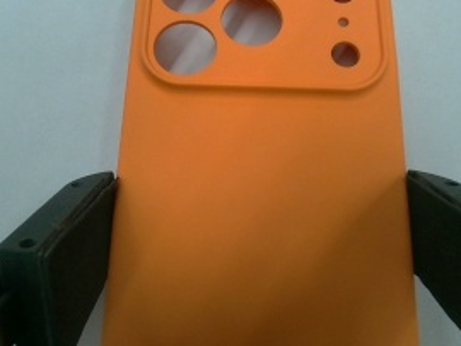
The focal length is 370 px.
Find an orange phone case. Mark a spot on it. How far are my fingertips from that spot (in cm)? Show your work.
Where the fingertips would meet: at (252, 195), depth ≈ 11.4 cm
Orange phone case: at (262, 283), depth ≈ 8.1 cm
Ahead = object depth - fingertip depth = 8.1 - 11.4 = -3.3 cm
Right of the fingertips ≈ 0.0 cm
Down from the fingertips ≈ 1.7 cm
Straight-line distance = sqrt(ahead^2 + right^2 + down^2) = sqrt((-3.3)^2 + 0.0^2 + 1.7^2) = 3.7 cm
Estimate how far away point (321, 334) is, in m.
0.080
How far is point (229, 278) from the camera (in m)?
0.081
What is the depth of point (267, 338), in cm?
7.9
